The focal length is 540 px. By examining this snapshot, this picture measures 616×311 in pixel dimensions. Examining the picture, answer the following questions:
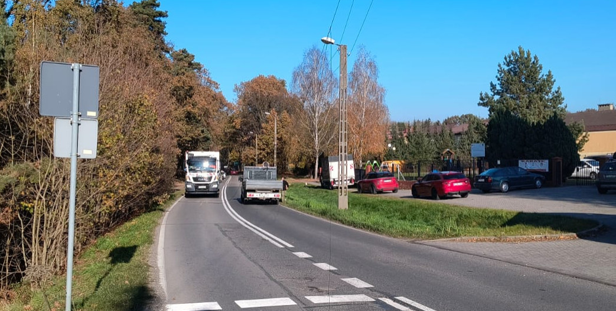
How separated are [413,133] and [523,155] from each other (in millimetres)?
35416

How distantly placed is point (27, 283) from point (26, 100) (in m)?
3.72

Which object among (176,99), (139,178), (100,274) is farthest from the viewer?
(176,99)

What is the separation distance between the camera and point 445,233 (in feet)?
52.4

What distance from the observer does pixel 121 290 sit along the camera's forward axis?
795 centimetres

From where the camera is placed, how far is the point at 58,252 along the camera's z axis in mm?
10865

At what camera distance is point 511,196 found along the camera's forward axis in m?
30.3

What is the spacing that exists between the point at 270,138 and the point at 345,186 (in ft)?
154

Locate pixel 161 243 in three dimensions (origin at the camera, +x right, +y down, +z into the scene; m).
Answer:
(-3.90, 2.35, 14.23)

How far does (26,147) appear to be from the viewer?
36.2ft

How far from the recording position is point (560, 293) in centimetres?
813

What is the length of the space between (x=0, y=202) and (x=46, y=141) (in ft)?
5.38

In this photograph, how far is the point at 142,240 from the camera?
1402cm

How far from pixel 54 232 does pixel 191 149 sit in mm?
46146

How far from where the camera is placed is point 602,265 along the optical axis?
10472 mm

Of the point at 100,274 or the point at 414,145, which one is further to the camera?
the point at 414,145

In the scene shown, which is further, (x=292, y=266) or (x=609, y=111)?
(x=609, y=111)

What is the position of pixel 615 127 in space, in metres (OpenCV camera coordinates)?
(37.33, -3.40, 66.06)

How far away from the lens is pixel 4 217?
1018 centimetres

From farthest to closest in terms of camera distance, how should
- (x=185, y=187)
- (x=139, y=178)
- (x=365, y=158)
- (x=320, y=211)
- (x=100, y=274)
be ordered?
(x=365, y=158) > (x=185, y=187) > (x=320, y=211) > (x=139, y=178) > (x=100, y=274)

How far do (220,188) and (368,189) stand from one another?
18.6 m

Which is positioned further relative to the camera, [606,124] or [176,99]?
[606,124]

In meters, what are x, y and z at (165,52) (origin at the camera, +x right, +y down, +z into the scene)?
(-12.40, -8.94, 46.45)
